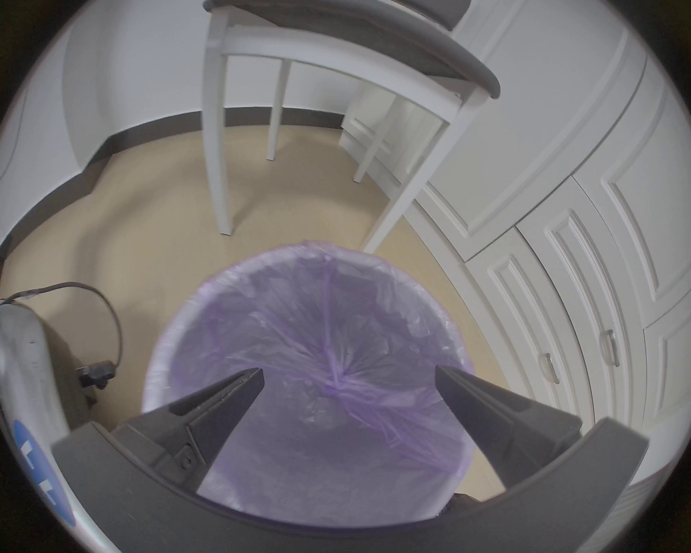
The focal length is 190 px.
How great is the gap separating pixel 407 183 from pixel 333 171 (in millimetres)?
466

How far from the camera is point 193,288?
30.1 cm

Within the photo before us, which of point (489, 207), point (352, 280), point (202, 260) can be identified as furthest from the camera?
point (489, 207)

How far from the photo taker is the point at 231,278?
0.354 ft

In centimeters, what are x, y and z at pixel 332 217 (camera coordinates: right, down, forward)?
(-3.7, -16.8, 51.9)

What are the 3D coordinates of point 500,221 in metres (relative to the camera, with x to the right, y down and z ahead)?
(0.390, -0.138, 0.375)

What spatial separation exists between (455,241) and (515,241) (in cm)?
17.3

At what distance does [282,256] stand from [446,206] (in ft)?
1.761

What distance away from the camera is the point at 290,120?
759 millimetres

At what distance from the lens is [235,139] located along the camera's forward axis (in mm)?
589

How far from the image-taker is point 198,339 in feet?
0.320

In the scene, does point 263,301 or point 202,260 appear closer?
point 263,301

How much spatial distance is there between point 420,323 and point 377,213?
1.683ft

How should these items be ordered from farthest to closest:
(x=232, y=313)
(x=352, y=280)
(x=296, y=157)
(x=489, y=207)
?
(x=296, y=157), (x=489, y=207), (x=352, y=280), (x=232, y=313)

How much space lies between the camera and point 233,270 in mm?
110

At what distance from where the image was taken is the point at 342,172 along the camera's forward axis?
667 mm

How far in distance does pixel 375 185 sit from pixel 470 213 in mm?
392

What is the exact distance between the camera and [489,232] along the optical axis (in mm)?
407

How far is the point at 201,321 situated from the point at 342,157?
852mm

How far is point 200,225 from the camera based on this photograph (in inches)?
14.43

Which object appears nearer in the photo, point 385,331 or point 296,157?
point 385,331

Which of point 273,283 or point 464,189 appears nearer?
point 273,283

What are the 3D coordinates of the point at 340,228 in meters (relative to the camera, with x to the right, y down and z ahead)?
(-0.013, -0.135, 0.509)
